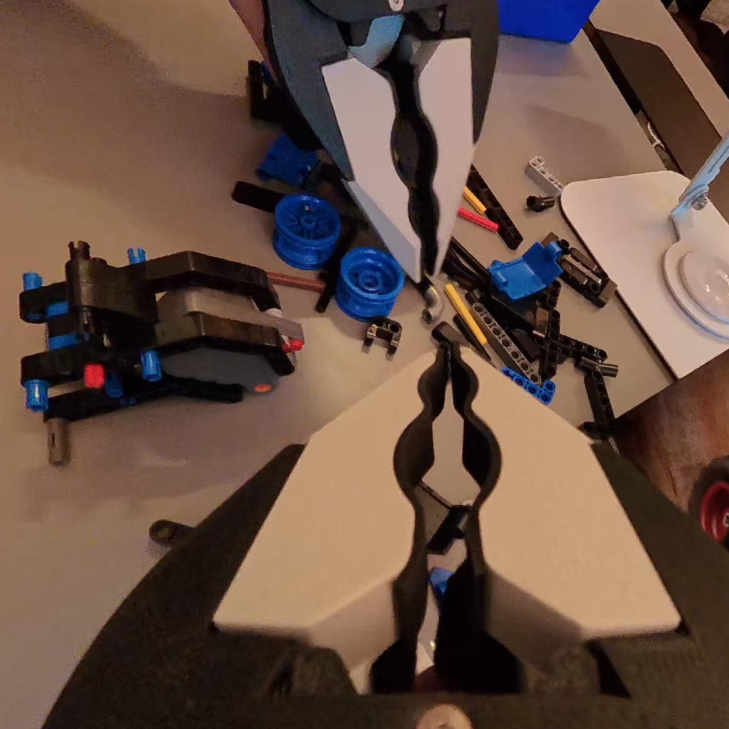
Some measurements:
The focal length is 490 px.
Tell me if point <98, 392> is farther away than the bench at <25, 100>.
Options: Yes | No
No

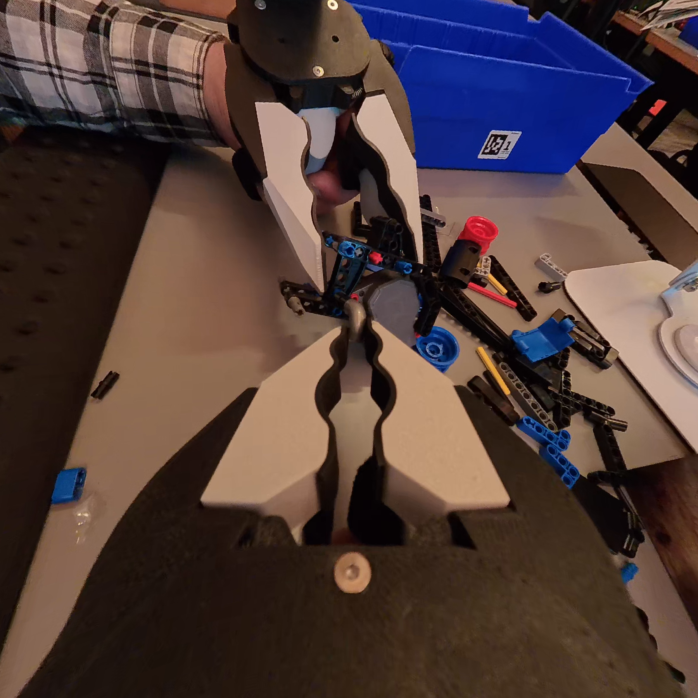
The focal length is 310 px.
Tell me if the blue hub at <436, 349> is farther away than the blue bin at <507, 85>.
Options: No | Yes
No

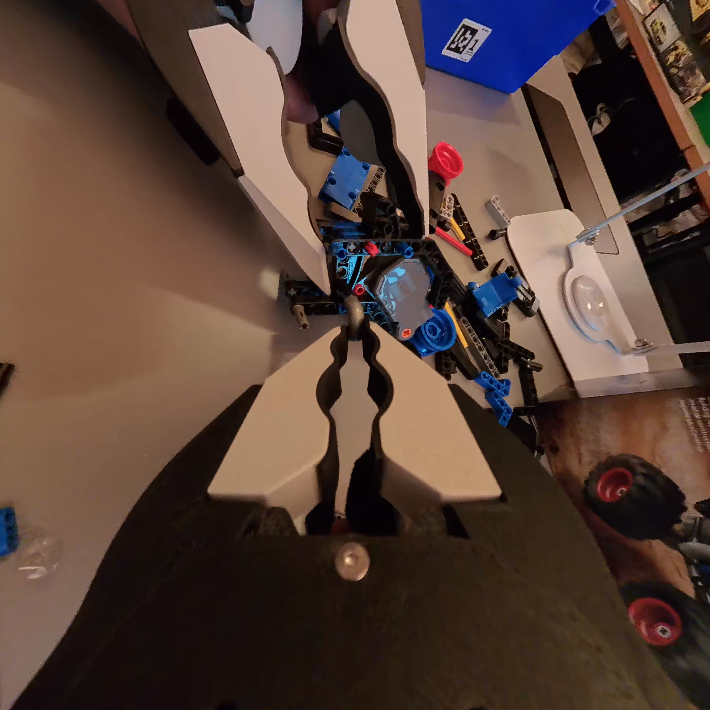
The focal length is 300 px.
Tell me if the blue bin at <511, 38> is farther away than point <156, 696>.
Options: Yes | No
Yes

